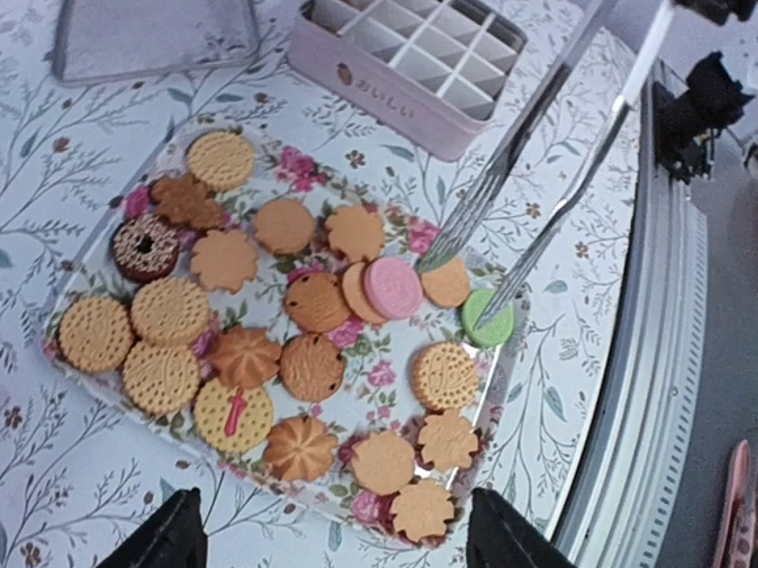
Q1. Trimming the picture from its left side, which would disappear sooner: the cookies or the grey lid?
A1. the grey lid

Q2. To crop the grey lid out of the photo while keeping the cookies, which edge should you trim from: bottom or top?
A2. top

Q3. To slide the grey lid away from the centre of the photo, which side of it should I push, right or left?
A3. right

